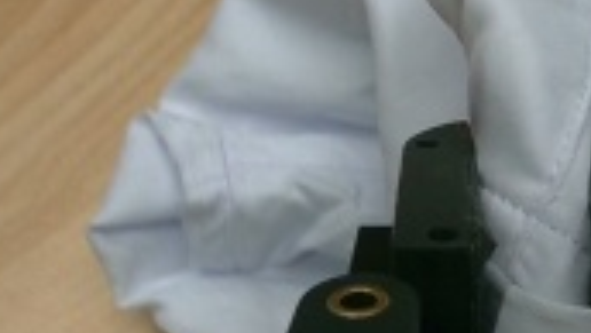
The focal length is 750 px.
Q: What's the distance to the surface at <218, 266> from the camera position? (Unit: cm) Round it. Just the number.
A: 18
Q: Is the surface at <396, 252> farther from the camera than the surface at <60, 248>, or is it the other way around?
A: surface at <60, 248>
Q: What's the camera depth reading for the surface at <438, 269>? (Unit: cm) Round it. Just the number.
A: 8
Q: How far apart, point to point, are the surface at <252, 12> and the surface at <513, 269>? (Unit: cm) Round it. Just the number.
A: 12
Q: I wonder if the surface at <176, 272> is further away from the camera than the surface at <513, 269>.
A: yes
Q: So how far away from us is the surface at <252, 12> in this picture? (Unit: cm) Round it. Just the number.
A: 19
Q: Estimate the real-world distance between the surface at <396, 252> and the surface at <176, 272>. (Unit: cm) Round it. Just the number.
A: 11
